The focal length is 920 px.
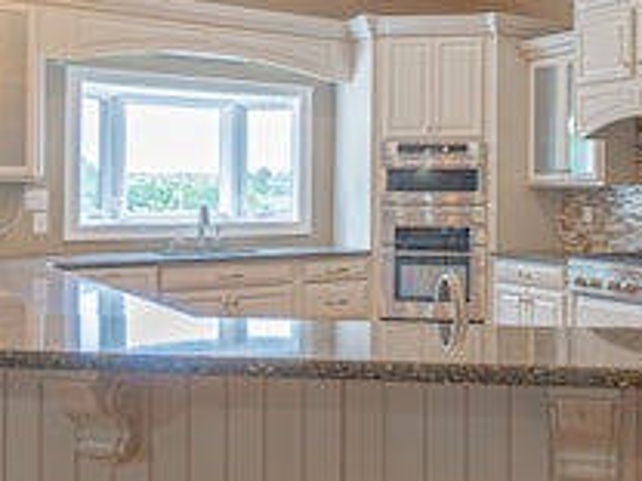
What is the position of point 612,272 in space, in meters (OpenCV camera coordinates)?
(1.47, 0.17, 4.45)

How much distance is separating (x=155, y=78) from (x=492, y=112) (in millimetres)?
2048

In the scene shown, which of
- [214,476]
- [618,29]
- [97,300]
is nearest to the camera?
[214,476]

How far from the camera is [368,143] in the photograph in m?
5.86

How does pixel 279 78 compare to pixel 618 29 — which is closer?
pixel 618 29

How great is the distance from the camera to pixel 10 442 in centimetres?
178

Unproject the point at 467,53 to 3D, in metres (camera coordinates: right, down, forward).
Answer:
(0.91, -1.15, 5.56)

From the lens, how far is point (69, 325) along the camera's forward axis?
1827 mm

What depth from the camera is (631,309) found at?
4371 mm

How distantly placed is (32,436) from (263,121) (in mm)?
4659

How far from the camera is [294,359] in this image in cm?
139

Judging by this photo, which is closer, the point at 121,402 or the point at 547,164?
the point at 121,402

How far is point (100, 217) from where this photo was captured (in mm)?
5862

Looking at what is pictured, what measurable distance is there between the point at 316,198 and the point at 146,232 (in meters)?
1.11

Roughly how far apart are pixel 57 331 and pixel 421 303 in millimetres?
4063

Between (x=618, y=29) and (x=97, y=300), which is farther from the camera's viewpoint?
(x=618, y=29)

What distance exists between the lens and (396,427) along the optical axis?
1.56 m

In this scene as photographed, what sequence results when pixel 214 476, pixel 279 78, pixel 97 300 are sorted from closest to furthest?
pixel 214 476
pixel 97 300
pixel 279 78

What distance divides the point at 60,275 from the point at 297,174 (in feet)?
10.5

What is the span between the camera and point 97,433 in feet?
5.56

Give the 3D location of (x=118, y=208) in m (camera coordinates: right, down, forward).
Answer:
(-1.14, -0.20, 5.93)

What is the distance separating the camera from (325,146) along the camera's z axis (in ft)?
21.0

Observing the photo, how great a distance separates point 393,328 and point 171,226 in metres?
4.49
